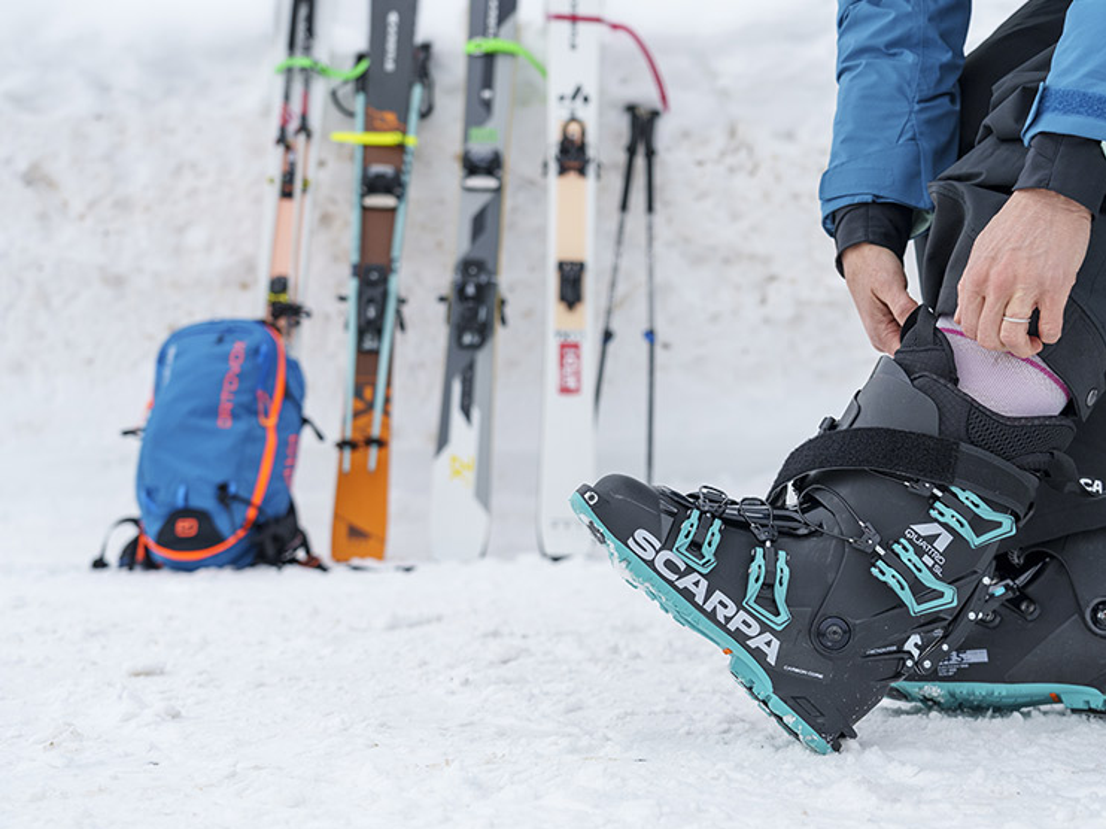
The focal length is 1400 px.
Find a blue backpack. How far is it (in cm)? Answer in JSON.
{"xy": [221, 452], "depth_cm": 254.9}
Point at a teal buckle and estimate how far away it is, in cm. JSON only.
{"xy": [760, 580], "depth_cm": 108.9}
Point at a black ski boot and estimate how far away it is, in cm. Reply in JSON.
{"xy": [841, 550], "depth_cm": 109.9}
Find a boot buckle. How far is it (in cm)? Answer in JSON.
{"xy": [971, 516], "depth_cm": 109.3}
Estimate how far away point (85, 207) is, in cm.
380.3
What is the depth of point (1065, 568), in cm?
123.8
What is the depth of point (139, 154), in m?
3.810
